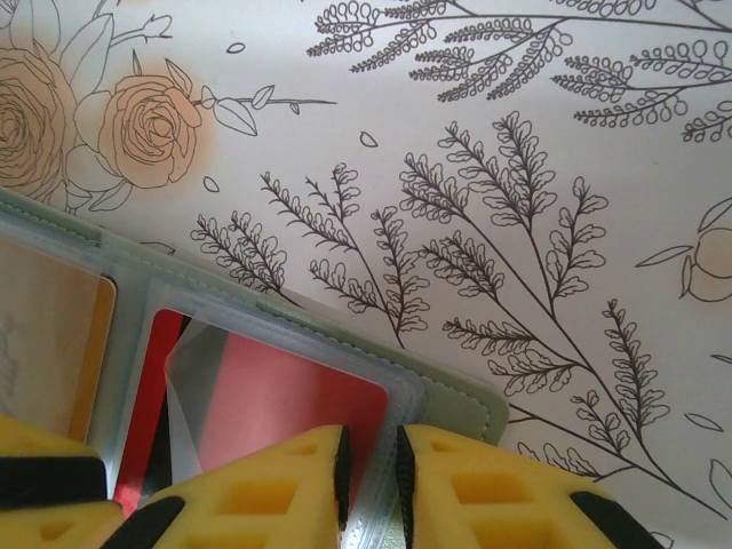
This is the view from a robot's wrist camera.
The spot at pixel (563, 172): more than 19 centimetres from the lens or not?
No.
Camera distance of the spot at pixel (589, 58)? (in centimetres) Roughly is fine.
8 centimetres.
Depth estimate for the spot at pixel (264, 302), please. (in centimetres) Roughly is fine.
10 centimetres.
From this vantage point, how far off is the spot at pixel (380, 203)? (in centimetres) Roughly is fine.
9 centimetres.
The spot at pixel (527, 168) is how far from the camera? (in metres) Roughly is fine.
0.08 metres.
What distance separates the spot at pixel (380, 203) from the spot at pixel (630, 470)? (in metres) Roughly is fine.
0.07 metres.
